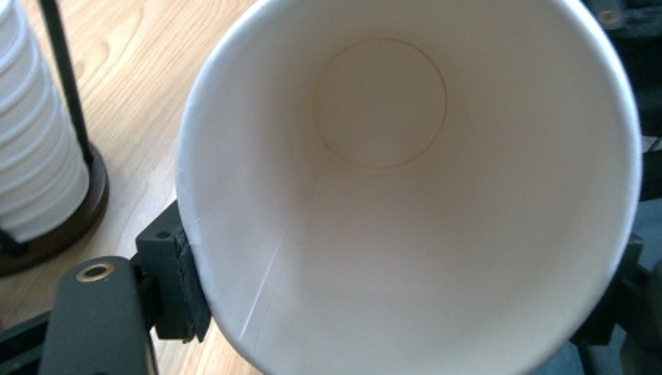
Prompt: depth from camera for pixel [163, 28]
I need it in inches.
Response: About 12.9 inches from the camera.

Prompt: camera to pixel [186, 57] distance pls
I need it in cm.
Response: It's 31.5 centimeters away.

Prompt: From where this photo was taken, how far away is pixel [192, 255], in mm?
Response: Looks like 69 millimeters.

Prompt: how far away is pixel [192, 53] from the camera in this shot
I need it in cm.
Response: Close to 32.1 centimeters.

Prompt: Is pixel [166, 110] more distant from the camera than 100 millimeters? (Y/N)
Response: Y

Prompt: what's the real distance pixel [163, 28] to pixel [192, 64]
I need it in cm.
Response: 5.7 centimeters or so.

